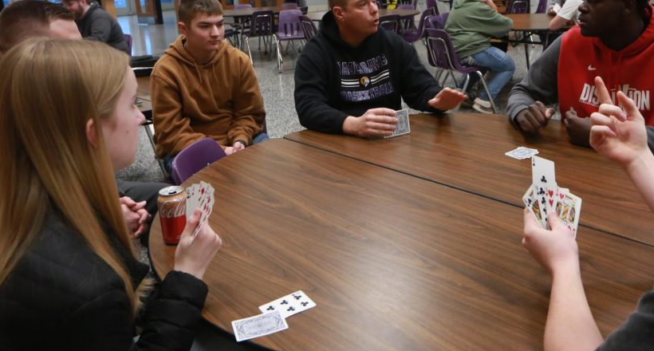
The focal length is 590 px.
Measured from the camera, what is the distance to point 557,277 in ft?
3.37

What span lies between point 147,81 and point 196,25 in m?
1.21

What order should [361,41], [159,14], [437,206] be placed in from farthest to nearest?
[159,14], [361,41], [437,206]

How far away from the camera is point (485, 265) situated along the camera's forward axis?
1.25m

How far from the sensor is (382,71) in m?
2.85

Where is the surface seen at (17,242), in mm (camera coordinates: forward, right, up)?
(1026, -512, -110)

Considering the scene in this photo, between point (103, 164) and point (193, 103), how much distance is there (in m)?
1.94

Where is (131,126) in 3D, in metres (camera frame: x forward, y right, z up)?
(1.28, -0.41, 0.10)

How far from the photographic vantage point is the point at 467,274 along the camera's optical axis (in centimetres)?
122

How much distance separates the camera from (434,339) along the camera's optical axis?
3.38 ft

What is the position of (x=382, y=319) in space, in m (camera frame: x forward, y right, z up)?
(1.11, 0.11, -0.27)

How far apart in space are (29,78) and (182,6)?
6.81ft

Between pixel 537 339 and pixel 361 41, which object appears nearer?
pixel 537 339

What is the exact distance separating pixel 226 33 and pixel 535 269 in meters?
8.40

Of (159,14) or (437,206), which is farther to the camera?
(159,14)

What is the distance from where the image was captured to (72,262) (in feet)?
3.33

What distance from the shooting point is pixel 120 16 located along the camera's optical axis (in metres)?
18.2

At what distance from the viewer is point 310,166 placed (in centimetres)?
202

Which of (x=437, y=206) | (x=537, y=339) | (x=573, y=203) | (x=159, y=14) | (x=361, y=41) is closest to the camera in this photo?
(x=537, y=339)

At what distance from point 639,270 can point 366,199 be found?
0.75 m

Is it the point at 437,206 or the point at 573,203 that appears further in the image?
the point at 437,206

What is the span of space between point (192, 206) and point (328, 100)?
153 cm

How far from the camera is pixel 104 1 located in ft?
31.7
